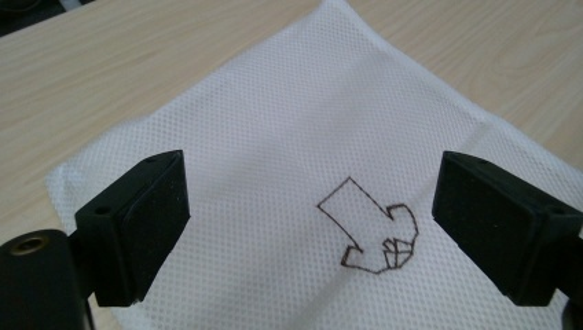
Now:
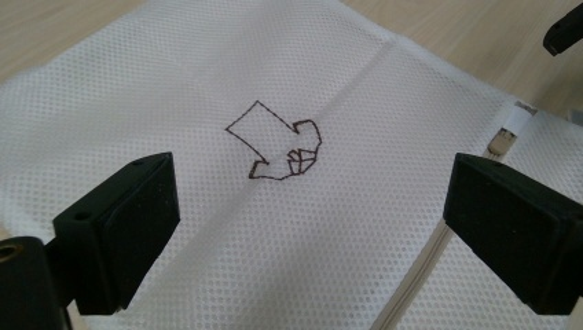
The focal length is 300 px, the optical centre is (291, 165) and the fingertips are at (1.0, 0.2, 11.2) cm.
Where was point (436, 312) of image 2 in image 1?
out of view
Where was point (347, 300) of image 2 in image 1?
out of view
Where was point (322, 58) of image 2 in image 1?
[415, 135]
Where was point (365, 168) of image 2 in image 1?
[465, 269]
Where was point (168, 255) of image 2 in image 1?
out of view
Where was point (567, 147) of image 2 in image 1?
out of view
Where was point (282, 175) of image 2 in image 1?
[378, 268]
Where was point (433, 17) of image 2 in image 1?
[528, 96]
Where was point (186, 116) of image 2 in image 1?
[276, 185]
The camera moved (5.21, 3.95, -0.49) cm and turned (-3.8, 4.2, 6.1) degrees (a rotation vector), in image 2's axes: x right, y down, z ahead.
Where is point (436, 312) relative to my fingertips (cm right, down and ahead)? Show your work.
In image 1: out of view, so can't triangulate
Depth by eye: about 17.0 cm
Right of the camera: about 8.3 cm
Down from the camera: about 8.5 cm
From the fingertips = (right, down, depth) - fingertips = (8.3, 8.5, 17.0) - (1.0, 0.2, 11.2) = (7.3, 8.3, 5.8) cm
Would the fingertips close on that exact spot? no
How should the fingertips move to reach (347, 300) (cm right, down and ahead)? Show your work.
In image 1: out of view, so can't triangulate
Depth by eye: about 17.1 cm
Right of the camera = (x - centre x) * depth / focal length = (347 - 291) * 17.1 / 300 = 3.2 cm
Down from the camera = (y - centre y) * depth / focal length = (300 - 165) * 17.1 / 300 = 7.7 cm
From the fingertips = (right, down, depth) - fingertips = (3.2, 7.7, 17.1) - (1.0, 0.2, 11.2) = (2.2, 7.5, 5.9) cm
Would the fingertips close on that exact spot? no
